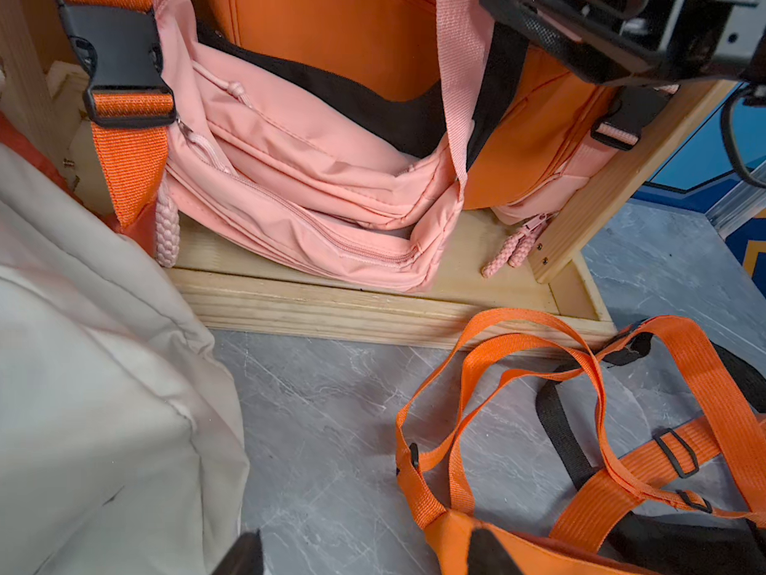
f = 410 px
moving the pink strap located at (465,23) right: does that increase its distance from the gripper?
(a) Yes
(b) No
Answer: (a) Yes
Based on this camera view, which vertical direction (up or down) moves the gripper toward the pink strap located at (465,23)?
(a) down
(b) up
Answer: (b) up
